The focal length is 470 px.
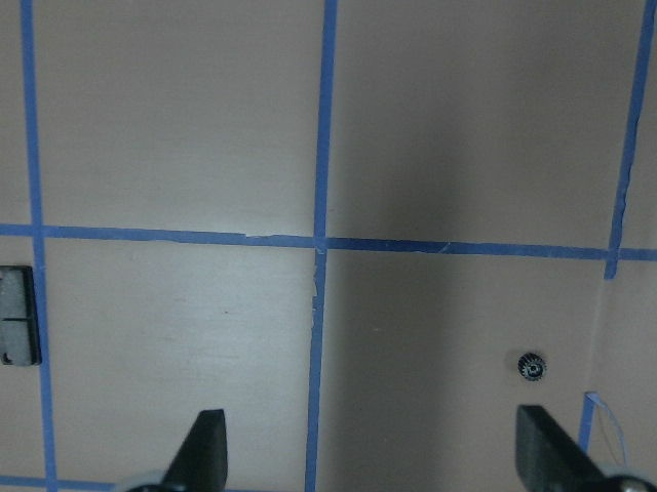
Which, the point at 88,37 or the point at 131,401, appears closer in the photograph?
the point at 88,37

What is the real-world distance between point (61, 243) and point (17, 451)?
196mm

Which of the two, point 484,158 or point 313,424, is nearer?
point 484,158

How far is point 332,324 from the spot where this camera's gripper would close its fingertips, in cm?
23.2

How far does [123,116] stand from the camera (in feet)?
1.203

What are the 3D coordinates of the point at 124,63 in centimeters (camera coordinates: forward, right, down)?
(36.0, -15.8, -13.9)

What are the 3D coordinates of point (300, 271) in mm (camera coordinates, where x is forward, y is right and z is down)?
(384, -27, 21)

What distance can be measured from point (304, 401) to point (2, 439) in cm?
27.0

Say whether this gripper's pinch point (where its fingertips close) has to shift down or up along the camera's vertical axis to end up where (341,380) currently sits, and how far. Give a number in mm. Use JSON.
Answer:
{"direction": "down", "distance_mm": 56}

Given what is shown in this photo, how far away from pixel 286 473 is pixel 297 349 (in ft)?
0.378

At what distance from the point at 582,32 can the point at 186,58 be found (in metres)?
0.296

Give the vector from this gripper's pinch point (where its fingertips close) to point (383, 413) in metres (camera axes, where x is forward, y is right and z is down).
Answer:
(0.243, 0.031, 0.085)

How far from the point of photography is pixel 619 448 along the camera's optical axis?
0.405 meters

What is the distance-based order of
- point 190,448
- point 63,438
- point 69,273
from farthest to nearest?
point 63,438
point 69,273
point 190,448

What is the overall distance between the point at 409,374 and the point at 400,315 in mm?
52

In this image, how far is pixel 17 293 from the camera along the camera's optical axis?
389 mm

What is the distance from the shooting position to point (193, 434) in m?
0.130

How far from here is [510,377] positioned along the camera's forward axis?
1.299 feet

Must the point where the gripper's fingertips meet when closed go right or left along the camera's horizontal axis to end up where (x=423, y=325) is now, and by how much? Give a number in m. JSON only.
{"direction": "right", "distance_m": 0.062}

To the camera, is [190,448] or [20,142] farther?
[20,142]

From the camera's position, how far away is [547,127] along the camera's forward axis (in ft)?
1.185

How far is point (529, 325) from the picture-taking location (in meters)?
0.388

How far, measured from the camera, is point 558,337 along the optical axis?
0.389 metres

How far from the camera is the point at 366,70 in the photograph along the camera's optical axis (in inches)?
14.05

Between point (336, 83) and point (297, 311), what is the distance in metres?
0.182

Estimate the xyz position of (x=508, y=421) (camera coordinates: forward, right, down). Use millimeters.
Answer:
(403, 149, 150)

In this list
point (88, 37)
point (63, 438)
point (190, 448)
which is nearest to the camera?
point (190, 448)
